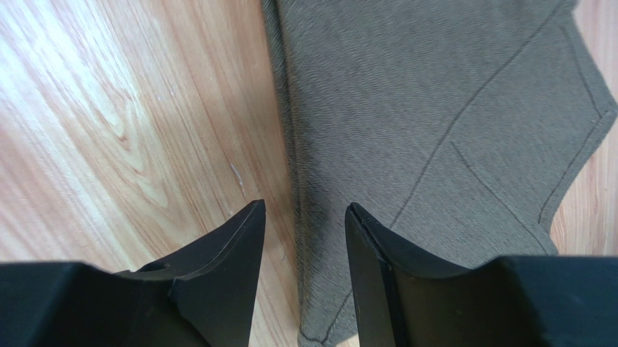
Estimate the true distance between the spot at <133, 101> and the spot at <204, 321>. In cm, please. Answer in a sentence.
The real-world distance between the spot at <133, 101> and the spot at <204, 321> is approximately 10.4 centimetres.
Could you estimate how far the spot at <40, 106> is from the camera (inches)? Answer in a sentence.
Along the camera's viewing axis, the spot at <40, 106> is 4.7 inches out.
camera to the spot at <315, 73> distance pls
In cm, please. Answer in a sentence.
Relative to the camera, the spot at <315, 73> sits at a depth of 16.3 centimetres.
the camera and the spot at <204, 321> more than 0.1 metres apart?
No.
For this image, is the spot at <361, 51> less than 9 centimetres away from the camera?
No.
